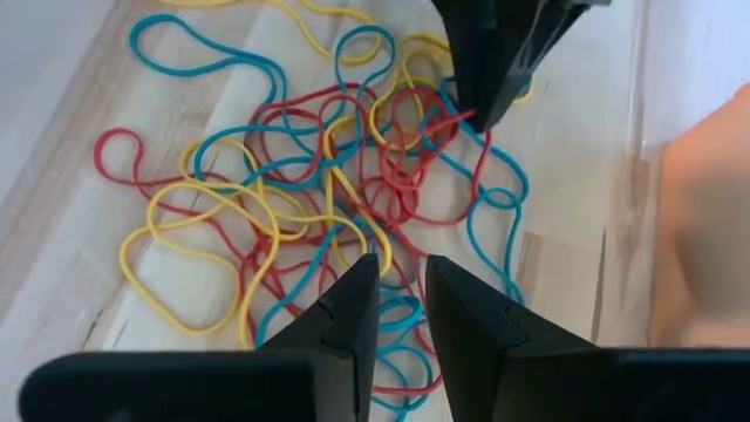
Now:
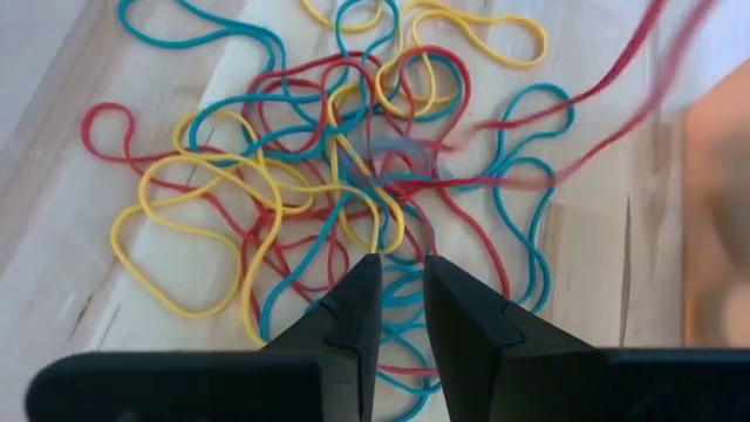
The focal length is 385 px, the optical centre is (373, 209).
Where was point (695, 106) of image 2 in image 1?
[673, 144]
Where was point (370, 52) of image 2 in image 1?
[367, 84]
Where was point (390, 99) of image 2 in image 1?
[383, 132]
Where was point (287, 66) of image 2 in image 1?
[288, 97]
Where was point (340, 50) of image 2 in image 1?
[338, 83]
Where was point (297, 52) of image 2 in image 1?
[298, 81]
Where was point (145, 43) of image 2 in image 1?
[154, 70]
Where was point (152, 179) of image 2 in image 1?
[159, 203]
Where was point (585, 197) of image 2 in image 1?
[563, 230]
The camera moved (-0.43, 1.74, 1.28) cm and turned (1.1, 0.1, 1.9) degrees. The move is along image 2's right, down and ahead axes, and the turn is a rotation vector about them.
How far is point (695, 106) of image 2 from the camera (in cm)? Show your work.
Match in image 1: (673, 144)
Lens distortion: small
With the camera's turn undone = (673, 144) rotated by (-1.1, -0.1, -1.9) degrees = (669, 142)
Disparity in y = 142 - 106 = 36 px
Pixels from centre = 142 - 209 = -67 px
Depth = (focal length × move down - pixels from centre × move ahead) / disparity = (385 × 1.74 - (-67) × 1.28) / 36 = (669.9 - (-85.76)) / 36 = 755.66 / 36 = 21.0 cm
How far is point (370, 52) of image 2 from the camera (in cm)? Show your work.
Match in image 1: (367, 84)
Lens distortion: small
With the camera's turn undone = (367, 84) rotated by (-1.1, -0.1, -1.9) degrees = (362, 92)
Disparity in y = 92 - 52 = 40 px
Pixels from centre = 92 - 209 = -117 px
Depth = (focal length × move down - pixels from centre × move ahead) / disparity = (385 × 1.74 - (-117) × 1.28) / 40 = (669.9 - (-149.76)) / 40 = 819.66 / 40 = 20.5 cm
